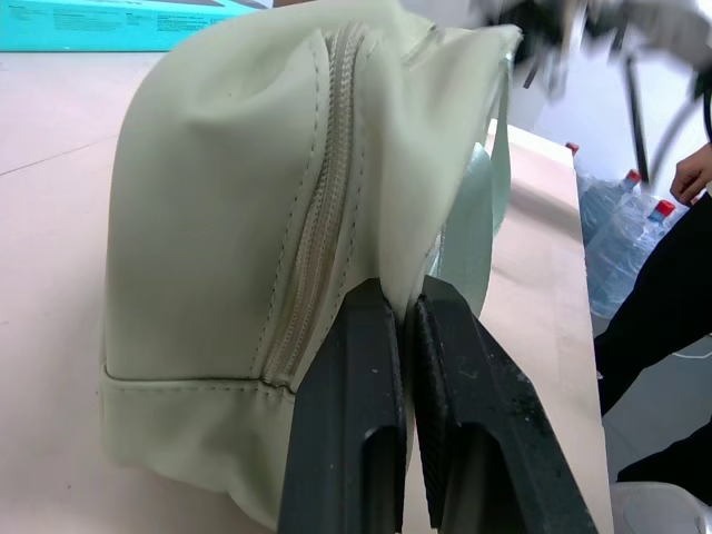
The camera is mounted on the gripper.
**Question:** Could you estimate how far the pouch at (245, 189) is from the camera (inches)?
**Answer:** 4 inches

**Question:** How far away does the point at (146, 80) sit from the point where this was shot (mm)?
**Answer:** 101 millimeters

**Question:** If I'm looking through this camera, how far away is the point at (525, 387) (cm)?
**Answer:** 6 centimeters

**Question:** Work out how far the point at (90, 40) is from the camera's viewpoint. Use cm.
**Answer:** 43 centimeters

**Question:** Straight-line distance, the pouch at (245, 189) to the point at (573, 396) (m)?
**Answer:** 0.24 meters

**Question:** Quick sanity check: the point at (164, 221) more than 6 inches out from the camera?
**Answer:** no

